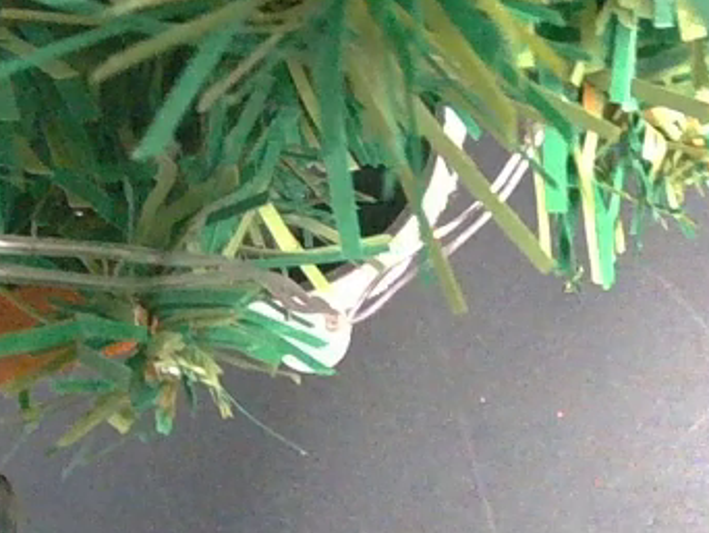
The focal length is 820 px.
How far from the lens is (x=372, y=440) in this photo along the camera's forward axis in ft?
0.84

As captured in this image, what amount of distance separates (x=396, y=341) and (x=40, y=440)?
0.386 feet

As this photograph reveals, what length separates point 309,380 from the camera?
262 millimetres

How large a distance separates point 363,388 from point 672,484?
3.88 inches

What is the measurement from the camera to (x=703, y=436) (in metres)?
0.25

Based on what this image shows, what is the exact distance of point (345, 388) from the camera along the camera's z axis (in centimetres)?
26.0

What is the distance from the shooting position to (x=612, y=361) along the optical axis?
25.4 centimetres

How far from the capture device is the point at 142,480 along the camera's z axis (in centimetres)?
26.0

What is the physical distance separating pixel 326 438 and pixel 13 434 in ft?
0.33

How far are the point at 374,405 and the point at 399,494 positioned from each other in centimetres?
2.8

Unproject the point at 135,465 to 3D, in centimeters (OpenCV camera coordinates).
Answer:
(-6.8, 6.2, 26.1)

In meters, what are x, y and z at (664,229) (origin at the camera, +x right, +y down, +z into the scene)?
(0.101, -0.012, 0.261)

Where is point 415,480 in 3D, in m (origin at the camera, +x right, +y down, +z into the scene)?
(0.019, 0.065, 0.252)

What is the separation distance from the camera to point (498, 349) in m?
0.26

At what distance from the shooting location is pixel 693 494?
0.24 m

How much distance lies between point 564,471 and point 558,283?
59 mm

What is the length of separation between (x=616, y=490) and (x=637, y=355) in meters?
0.04

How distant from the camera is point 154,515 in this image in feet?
0.84
